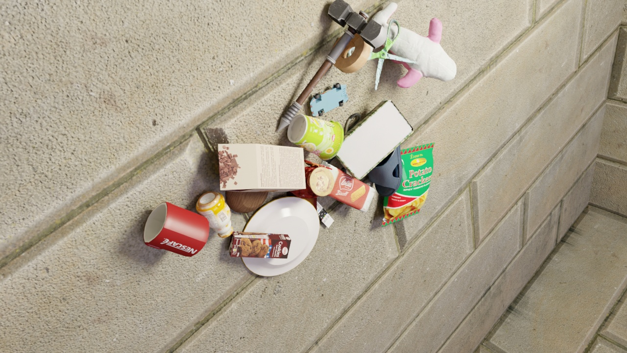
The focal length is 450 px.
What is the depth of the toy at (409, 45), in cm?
116.1
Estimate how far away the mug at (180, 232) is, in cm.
90.5
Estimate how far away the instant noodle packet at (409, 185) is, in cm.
141.9
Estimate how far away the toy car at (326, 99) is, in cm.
109.6
